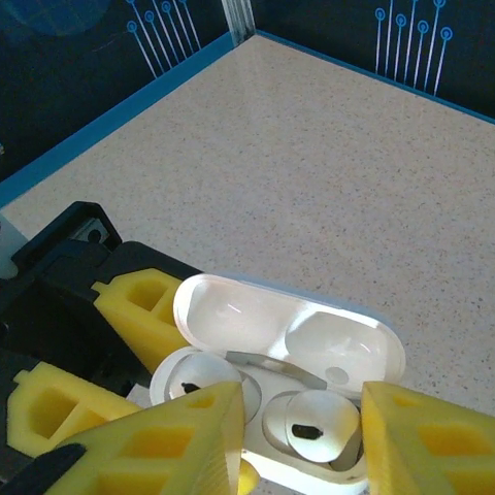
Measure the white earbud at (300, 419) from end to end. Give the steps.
True size ≈ 2.2 cm
Edge pixels: (266, 408), (360, 439)
Size in pixels = √((360 − 266)² + (439 − 408)²) = 99 px
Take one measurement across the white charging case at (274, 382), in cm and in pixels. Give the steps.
True size ≈ 4.0 cm
Edge pixels: (250, 462), (301, 296)
Size in pixels = √((301 − 250)² + (462 − 296)²) = 174 px
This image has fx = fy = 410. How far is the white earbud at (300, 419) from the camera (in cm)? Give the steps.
Depth = focal length × true size / size in pixels = 410 × 2.2 / 99 = 9.1 cm
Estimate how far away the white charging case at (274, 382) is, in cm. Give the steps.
Depth = focal length × true size / size in pixels = 410 × 4.0 / 174 = 9.4 cm
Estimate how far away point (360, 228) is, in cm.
49.1
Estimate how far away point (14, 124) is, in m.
0.624
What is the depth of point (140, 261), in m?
0.128
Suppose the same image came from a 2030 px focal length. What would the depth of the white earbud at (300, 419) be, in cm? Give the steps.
Depth = focal length × true size / size in pixels = 2030 × 2.2 / 99 = 45.1 cm
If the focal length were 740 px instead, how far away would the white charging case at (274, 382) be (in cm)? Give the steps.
Depth = focal length × true size / size in pixels = 740 × 4.0 / 174 = 17.0 cm
